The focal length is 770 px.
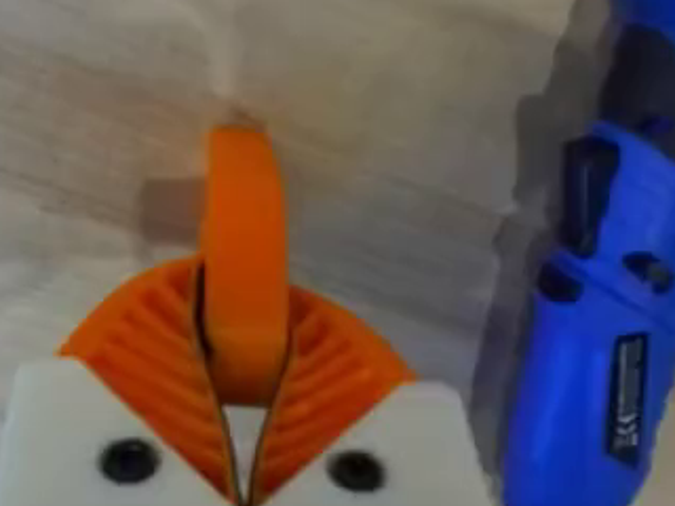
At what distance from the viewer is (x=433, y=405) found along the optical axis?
0.541 feet

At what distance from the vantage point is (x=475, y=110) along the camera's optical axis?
0.824 ft

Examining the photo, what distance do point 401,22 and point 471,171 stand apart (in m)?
0.054

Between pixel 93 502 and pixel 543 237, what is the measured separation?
0.189m

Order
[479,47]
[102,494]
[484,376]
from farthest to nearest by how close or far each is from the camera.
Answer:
[484,376]
[479,47]
[102,494]

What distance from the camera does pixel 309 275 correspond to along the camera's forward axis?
0.864 feet

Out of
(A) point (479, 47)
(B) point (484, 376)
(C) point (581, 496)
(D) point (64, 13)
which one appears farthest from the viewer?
(B) point (484, 376)

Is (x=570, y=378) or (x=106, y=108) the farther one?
(x=570, y=378)

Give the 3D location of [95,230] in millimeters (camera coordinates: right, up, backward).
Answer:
(-78, 7, -242)

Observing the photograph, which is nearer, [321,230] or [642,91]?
[642,91]

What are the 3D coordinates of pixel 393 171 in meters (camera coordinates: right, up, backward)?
(0.017, 0.026, -0.254)

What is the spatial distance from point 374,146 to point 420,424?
113mm

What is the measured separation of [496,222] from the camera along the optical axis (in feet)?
0.880

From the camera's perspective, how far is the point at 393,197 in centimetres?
25.7

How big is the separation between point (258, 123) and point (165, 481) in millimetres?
132

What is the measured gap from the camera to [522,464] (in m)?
0.275

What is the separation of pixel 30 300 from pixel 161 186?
0.197 feet

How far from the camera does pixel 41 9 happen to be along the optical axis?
0.700 ft

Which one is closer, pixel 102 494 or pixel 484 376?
pixel 102 494

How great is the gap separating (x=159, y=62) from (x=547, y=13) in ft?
0.384

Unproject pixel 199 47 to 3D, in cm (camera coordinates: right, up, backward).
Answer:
(-4.1, 6.1, -22.7)

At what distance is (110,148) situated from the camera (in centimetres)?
23.3

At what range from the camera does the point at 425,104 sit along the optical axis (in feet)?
0.810
